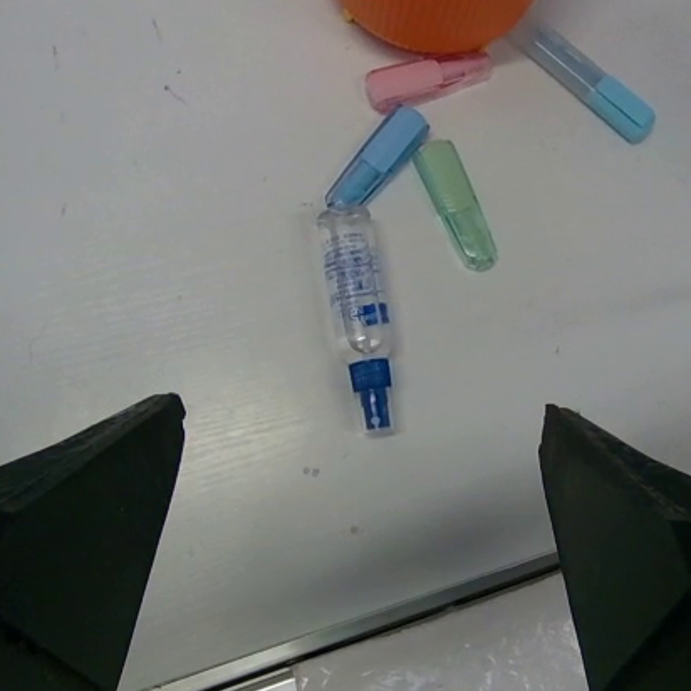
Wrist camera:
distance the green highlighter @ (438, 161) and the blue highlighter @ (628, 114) 13.0 cm
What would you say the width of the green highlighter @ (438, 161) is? 2.5 cm
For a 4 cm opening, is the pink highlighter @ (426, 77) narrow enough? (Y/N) Y
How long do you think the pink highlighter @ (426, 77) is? 8.6 cm
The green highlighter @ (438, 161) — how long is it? 8.5 cm
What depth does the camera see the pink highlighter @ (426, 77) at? 41.8 cm
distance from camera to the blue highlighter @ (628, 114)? 42.3 cm
